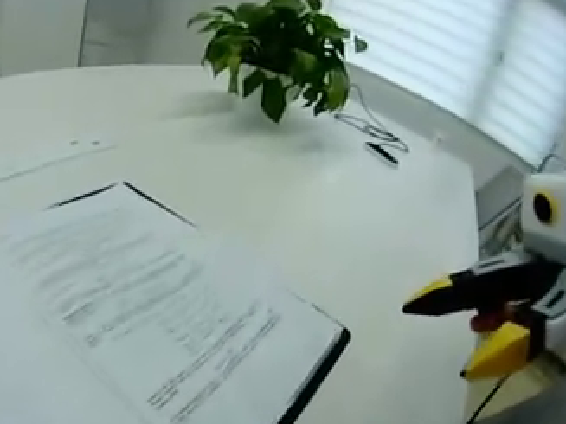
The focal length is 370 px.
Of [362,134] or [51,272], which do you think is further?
[362,134]

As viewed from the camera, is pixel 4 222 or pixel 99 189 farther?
pixel 99 189

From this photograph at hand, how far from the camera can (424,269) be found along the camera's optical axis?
1.671ft

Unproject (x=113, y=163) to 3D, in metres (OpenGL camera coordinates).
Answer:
(-0.230, 0.074, -0.466)

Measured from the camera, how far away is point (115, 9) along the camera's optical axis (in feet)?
9.12

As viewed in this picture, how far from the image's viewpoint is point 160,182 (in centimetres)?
45.6

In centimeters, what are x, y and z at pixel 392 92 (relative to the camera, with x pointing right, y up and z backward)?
(74.4, 79.9, -227.0)

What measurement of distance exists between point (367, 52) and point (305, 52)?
1.78 m

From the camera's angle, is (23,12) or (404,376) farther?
(23,12)

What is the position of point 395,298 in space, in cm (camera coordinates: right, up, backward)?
(13.7, -9.7, -41.5)

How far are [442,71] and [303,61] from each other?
1.81 meters

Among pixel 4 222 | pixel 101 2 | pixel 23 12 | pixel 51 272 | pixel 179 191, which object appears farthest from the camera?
pixel 101 2

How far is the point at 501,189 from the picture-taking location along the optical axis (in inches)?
38.20

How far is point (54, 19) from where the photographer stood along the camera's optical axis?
2.14 m

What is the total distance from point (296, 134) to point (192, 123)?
266 mm

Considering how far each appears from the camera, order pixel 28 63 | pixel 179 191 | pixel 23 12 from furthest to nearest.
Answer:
pixel 28 63 → pixel 23 12 → pixel 179 191

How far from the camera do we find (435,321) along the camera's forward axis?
0.41 m

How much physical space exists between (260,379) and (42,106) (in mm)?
678

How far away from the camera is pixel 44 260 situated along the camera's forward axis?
0.859ft

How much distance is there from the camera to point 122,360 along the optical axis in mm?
213

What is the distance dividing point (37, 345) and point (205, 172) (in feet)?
1.20

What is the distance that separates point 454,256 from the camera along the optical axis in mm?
594

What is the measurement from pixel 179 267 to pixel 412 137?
1.51m
